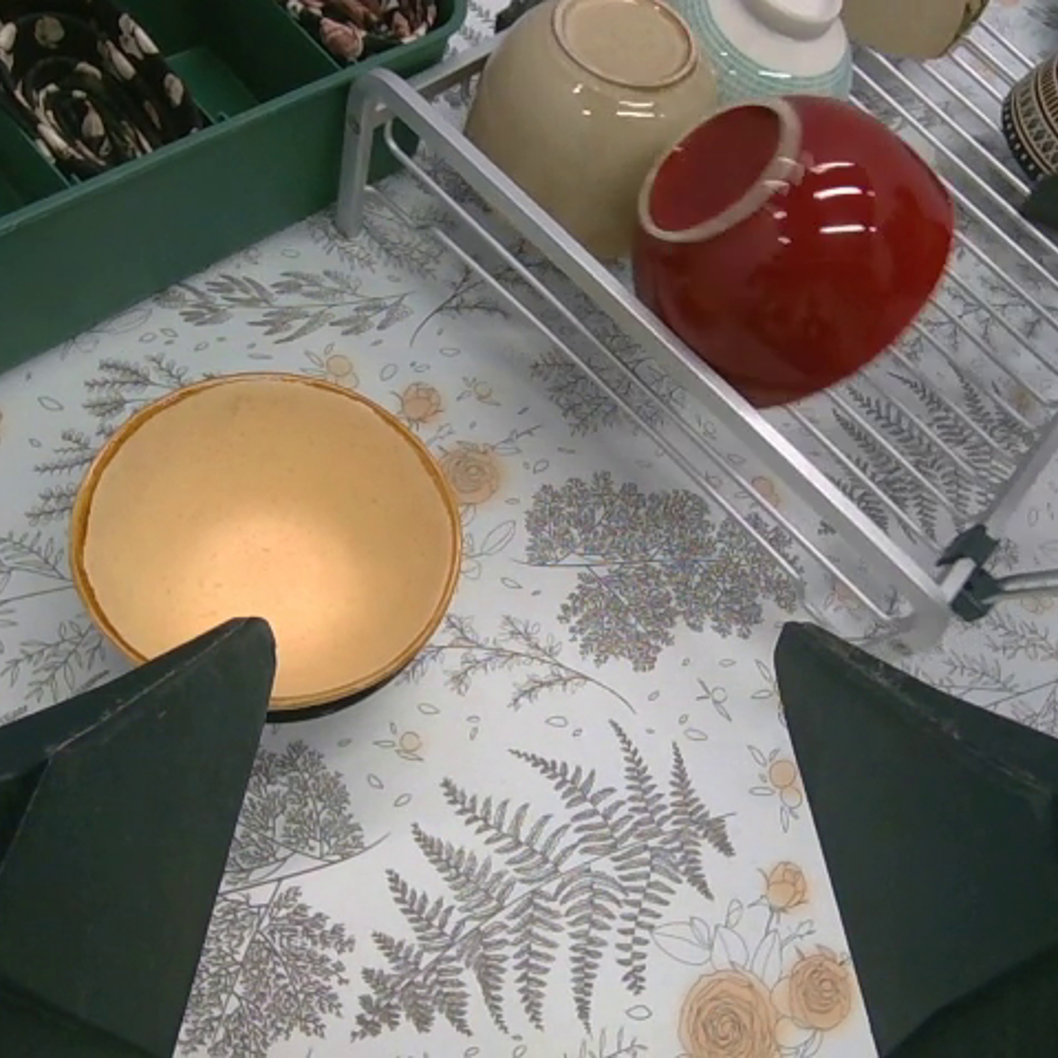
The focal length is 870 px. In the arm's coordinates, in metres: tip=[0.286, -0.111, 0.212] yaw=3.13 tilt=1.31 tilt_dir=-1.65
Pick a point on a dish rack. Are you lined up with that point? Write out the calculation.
Dish rack: pixel (880, 486)
Where the gripper would land, going straight down: (387, 789)
Error right in the picture ≈ 0.230 m
Error up in the picture ≈ 0.156 m
Picture right, in the arm's axes = (cos(yaw), sin(yaw)) = (cos(3.13), sin(3.13)) = (-1.000, 0.012)
Picture up, in the arm's axes = (-sin(yaw), cos(yaw)) = (-0.012, -1.000)
Move = error right × picture right + error up × picture up = 0.230 × (-1.000, 0.012) + 0.156 × (-0.012, -1.000) = (-0.232, -0.153) m
Goal = tip + move = (0.286, -0.111) + (-0.232, -0.153) = (0.054, -0.264) m
Length of the move = √((-0.232)² + (-0.153)²) = 0.278 m
Lined up (within 0.02 m)? 0.278 ≥ 0.02, so no
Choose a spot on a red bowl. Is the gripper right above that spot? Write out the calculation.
Red bowl: pixel (796, 230)
Where the gripper would land, going straight down: (387, 789)
Error right in the picture ≈ 0.099 m
Error up in the picture ≈ 0.158 m
Picture right, in the arm's axes = (cos(yaw), sin(yaw)) = (cos(3.13), sin(3.13)) = (-1.000, 0.012)
Picture up, in the arm's axes = (-sin(yaw), cos(yaw)) = (-0.012, -1.000)
Move = error right × picture right + error up × picture up = 0.099 × (-1.000, 0.012) + 0.158 × (-0.012, -1.000) = (-0.101, -0.157) m
Goal = tip + move = (0.286, -0.111) + (-0.101, -0.157) = (0.185, -0.268) m
Length of the move = √((-0.101)² + (-0.157)²) = 0.187 m
Lined up (within 0.02 m)? 0.187 ≥ 0.02, so no
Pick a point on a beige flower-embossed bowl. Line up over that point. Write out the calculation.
Beige flower-embossed bowl: pixel (272, 497)
Where the gripper would land, going straight down: (387, 789)
Error right in the picture ≈ -0.053 m
Error up in the picture ≈ 0.094 m
Picture right, in the arm's axes = (cos(yaw), sin(yaw)) = (cos(3.13), sin(3.13)) = (-1.000, 0.012)
Picture up, in the arm's axes = (-sin(yaw), cos(yaw)) = (-0.012, -1.000)
Move = error right × picture right + error up × picture up = -0.053 × (-1.000, 0.012) + 0.094 × (-0.012, -1.000) = (0.052, -0.095) m
Goal = tip + move = (0.286, -0.111) + (0.052, -0.095) = (0.338, -0.206) m
Length of the move = √(0.052² + (-0.095)²) = 0.108 m
Already lined up (within 0.02 m)? 0.108 ≥ 0.02, so no
